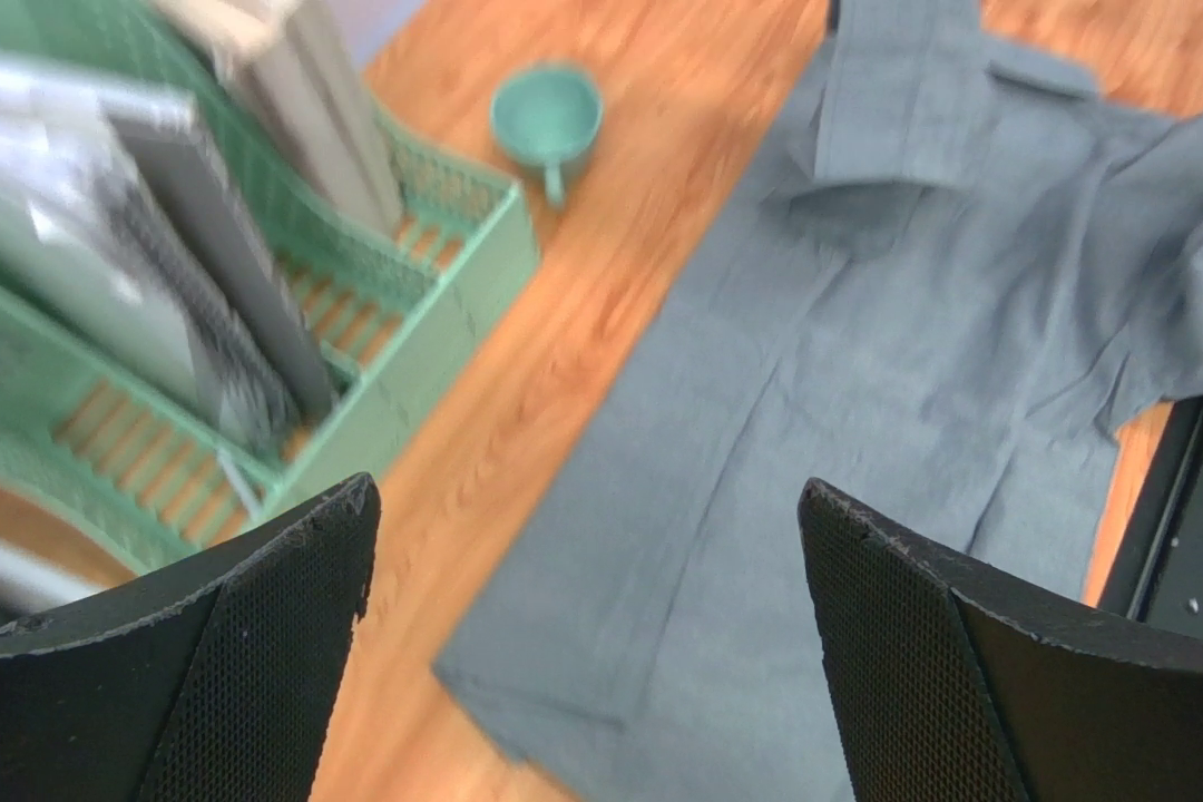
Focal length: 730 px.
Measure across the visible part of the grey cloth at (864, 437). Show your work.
Physical size ≈ 31.9 cm
Edges: (660, 311), (1084, 572)
Size in pixels = √((1084 − 660)² + (572 − 311)²) = 498 px
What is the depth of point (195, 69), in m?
0.402
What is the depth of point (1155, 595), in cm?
43.2
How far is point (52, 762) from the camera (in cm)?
6.1
